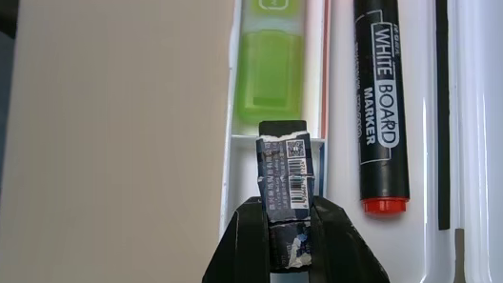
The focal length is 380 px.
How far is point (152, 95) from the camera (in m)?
0.158
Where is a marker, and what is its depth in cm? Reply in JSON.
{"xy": [381, 122], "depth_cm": 14.1}
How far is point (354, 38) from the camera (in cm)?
15.8
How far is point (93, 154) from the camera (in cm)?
15.4
